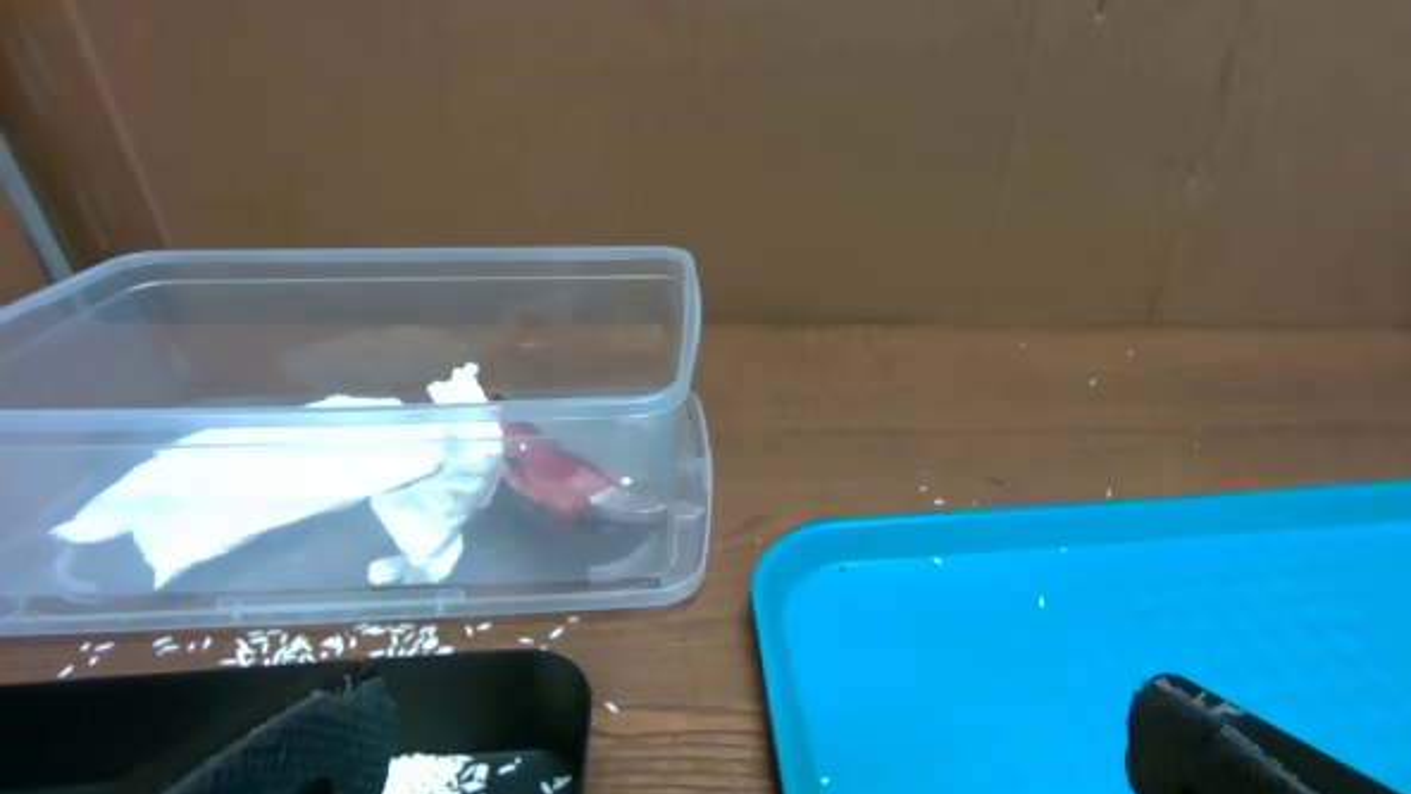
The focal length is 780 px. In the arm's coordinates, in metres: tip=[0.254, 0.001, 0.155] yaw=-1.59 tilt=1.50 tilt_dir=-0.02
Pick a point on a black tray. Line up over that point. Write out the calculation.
Black tray: at (494, 706)
Going straight down, the gripper lands: below the image
Offset right in the image: about -0.091 m
Offset up in the image: about 0.118 m
Image right, in the arm's axes = (cos(yaw), sin(yaw)) = (cos(-1.59), sin(-1.59)) = (-0.019, -1.000)
Image up, in the arm's axes = (-sin(yaw), cos(yaw)) = (1.000, -0.019)
Move = offset right * image right + offset up * image up = -0.091 * (-0.019, -1.000) + 0.118 * (1.000, -0.019) = (0.120, 0.089) m
New position = tip + move = (0.254, 0.001) + (0.120, 0.089) = (0.374, 0.090) m
Distance to move = sqrt(0.120^2 + 0.089^2) = 0.149 m
Lined up before moving (within 0.02 m)? 0.149 >= 0.02, so no
